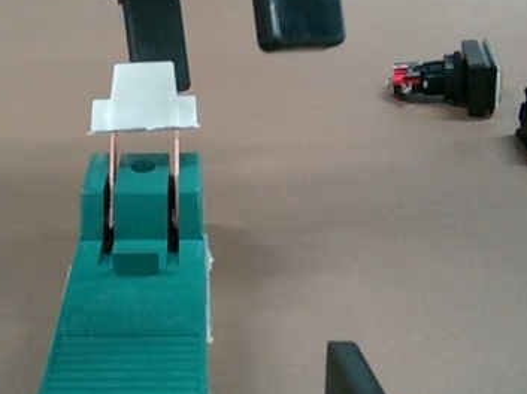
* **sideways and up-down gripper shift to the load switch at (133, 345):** 0.7 cm left and 1.1 cm up.
